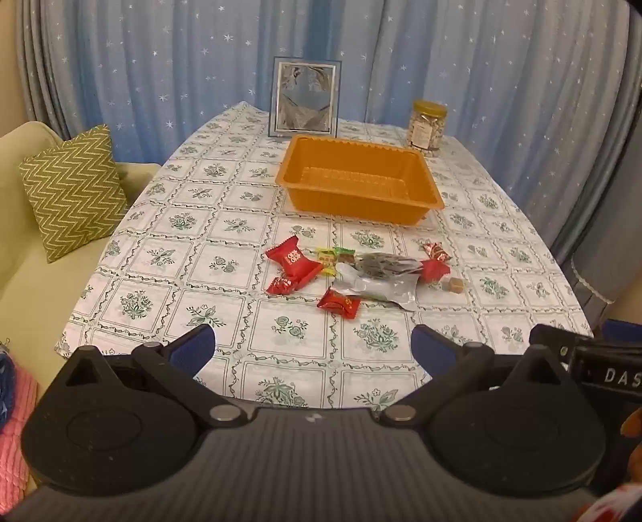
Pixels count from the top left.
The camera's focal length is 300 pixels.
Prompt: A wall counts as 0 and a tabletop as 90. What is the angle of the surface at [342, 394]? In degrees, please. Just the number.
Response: 90

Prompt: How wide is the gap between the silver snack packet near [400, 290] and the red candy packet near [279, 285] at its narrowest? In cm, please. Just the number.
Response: 4.8

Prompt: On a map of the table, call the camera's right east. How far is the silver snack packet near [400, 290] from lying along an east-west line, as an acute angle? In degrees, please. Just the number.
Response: 8

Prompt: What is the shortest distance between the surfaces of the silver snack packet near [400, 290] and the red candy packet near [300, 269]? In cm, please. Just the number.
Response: 1.9

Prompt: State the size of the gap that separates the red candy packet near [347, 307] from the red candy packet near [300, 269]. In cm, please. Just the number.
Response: 3.2

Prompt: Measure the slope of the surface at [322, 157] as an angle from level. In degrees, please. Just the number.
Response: 77

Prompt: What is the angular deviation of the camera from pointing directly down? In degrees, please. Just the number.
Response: 46

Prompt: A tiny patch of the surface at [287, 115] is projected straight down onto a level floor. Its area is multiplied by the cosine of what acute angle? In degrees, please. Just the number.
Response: 66

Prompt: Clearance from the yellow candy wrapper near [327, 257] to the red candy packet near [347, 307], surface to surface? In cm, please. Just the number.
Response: 4.0

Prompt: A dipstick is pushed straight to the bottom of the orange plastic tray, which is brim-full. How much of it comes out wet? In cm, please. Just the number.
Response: 6.1

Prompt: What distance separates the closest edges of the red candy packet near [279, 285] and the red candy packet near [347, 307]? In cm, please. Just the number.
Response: 3.6

